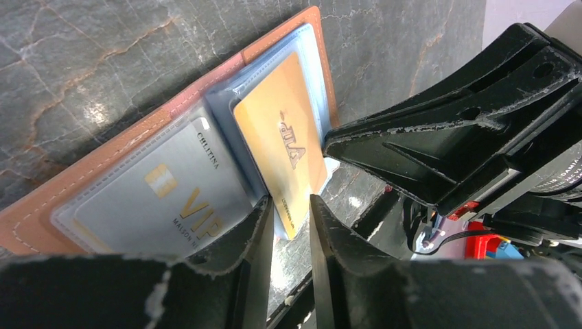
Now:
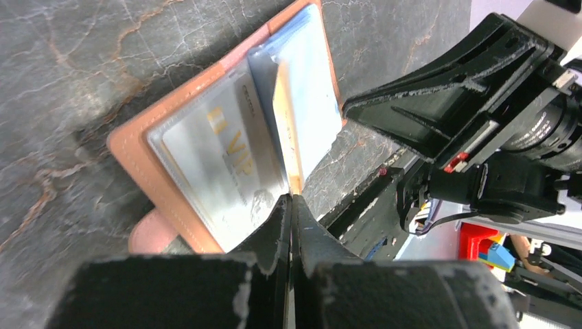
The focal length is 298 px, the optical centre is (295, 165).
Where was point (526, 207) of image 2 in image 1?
[544, 231]
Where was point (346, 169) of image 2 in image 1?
[348, 201]
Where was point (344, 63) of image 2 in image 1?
[345, 85]
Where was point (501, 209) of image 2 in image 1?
[517, 231]
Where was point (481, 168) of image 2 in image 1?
hidden
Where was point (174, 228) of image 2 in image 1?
hidden
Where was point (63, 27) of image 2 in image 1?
out of view
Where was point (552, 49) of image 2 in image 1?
out of view
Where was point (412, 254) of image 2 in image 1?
hidden
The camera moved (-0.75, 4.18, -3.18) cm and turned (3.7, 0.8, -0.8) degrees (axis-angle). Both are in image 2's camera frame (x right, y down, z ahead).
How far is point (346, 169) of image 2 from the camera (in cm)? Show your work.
Same point in image 1: (348, 201)
Lens distortion: small
Corrected for the turn = (348, 201) rotated by (-3.7, -0.8, 0.8) degrees = (344, 221)
Disparity in y = 221 − 169 = 52 px
Pixels from centre = 221 − 165 = 56 px
Depth = (focal length × move down − pixels from centre × move ahead) ÷ disparity = (298 × 4.18 − 56 × (-3.18)) ÷ 52 = (1245.64 − (-178.08)) ÷ 52 = 1423.72 ÷ 52 = 27.4 cm
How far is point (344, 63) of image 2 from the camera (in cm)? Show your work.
Same point in image 1: (345, 85)
Lens distortion: small
Corrected for the turn = (345, 85) rotated by (-3.7, -0.8, 0.8) degrees = (341, 106)
Disparity in y = 106 − 63 = 43 px
Pixels from centre = 106 − 165 = -59 px
Depth = (focal length × move down − pixels from centre × move ahead) ÷ disparity = (298 × 4.18 − (-59) × (-3.18)) ÷ 43 = (1245.64 − 187.62) ÷ 43 = 1058.02 ÷ 43 = 24.6 cm
